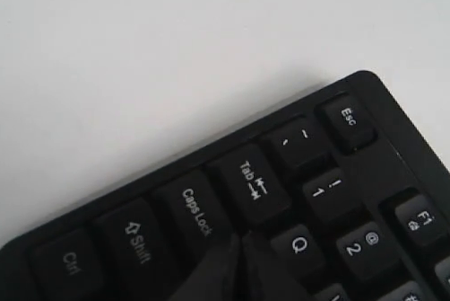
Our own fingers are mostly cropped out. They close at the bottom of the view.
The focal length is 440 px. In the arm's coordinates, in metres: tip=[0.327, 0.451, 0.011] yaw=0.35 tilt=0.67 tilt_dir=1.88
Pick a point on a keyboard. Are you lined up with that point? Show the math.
Keyboard: at (333, 175)
Going straight down, the gripper lands at: (235, 292)
Offset right in the picture ≈ 0.029 m
Offset up in the picture ≈ 0.034 m
Picture right, in the arm's axes = (cos(yaw), sin(yaw)) = (cos(0.35), sin(0.35)) = (0.939, 0.343)
Picture up, in the arm's axes = (-sin(yaw), cos(yaw)) = (-0.343, 0.939)
Move = offset right × picture right + offset up × picture up = 0.029 × (0.939, 0.343) + 0.034 × (-0.343, 0.939) = (0.016, 0.042) m
New position = tip + move = (0.327, 0.451) + (0.016, 0.042) = (0.343, 0.493) m
Distance to move = √(0.016² + 0.042²) = 0.045 m
Lined up (within 0.02 m)? 0.045 ≥ 0.02, so no
